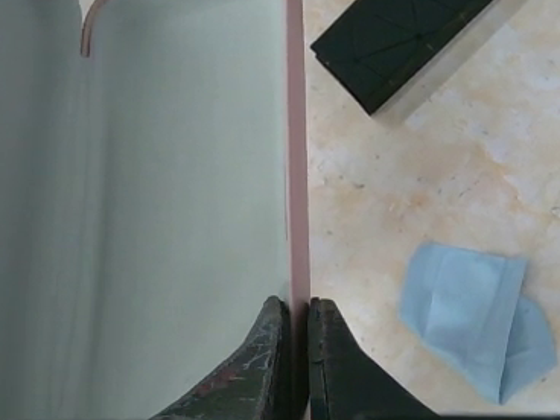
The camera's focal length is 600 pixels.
Which has the larger distance to the camera, point (477, 317) or point (120, 9)?
=> Point (477, 317).
From this vantage point, how far off is point (178, 365)?
=> 16.2 centimeters.
So how far away from us is point (423, 184) in this picture?
=> 38.6 centimeters.
